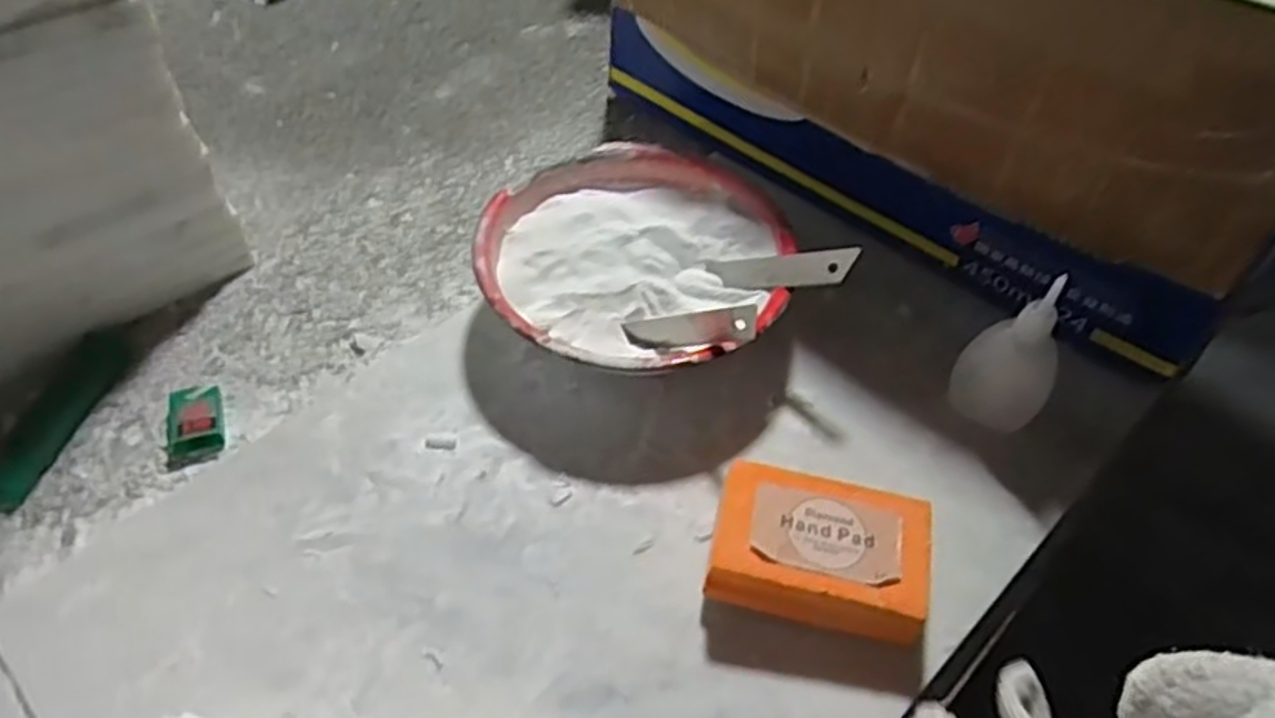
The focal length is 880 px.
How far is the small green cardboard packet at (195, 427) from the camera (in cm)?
45.4
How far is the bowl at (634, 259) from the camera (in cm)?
49.2
